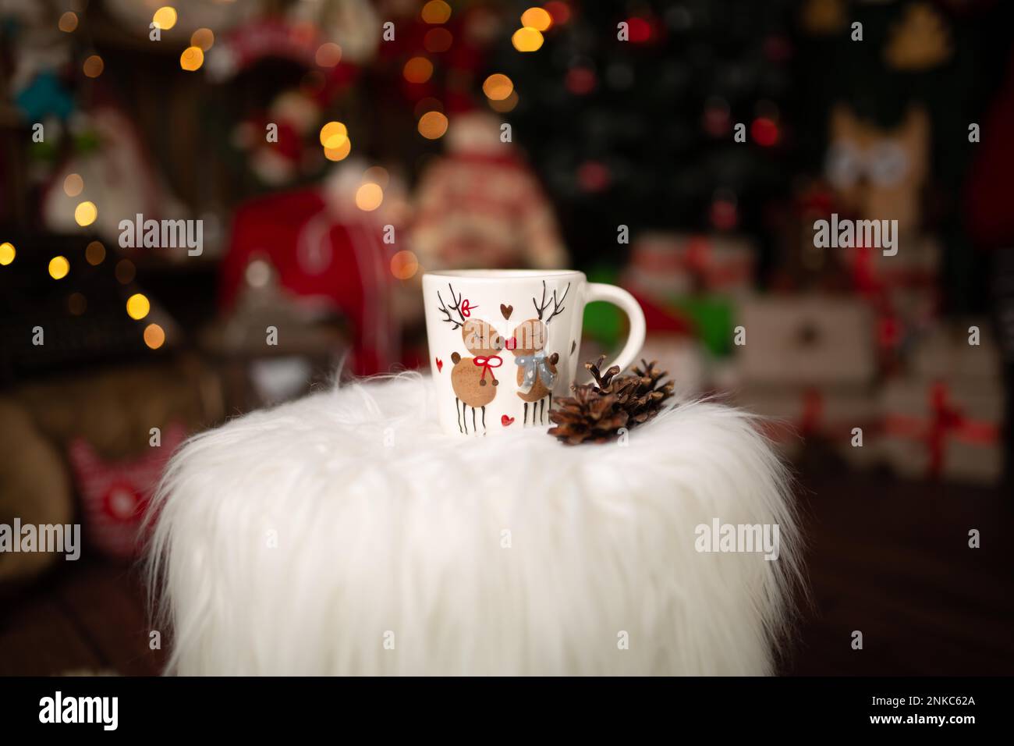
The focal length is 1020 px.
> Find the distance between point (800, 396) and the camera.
161cm
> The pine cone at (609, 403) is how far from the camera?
57cm
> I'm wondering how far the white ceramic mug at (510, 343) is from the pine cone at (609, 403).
7cm
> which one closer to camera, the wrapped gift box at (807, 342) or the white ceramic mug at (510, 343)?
the white ceramic mug
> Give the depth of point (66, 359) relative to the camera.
120cm
